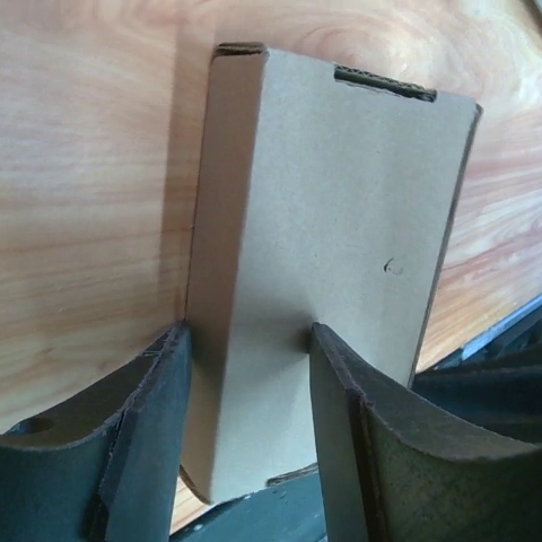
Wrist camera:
Q: Before I go further, how long is the cardboard at x=335, y=146?
Options: 5.4 inches | 2.8 inches
A: 5.4 inches
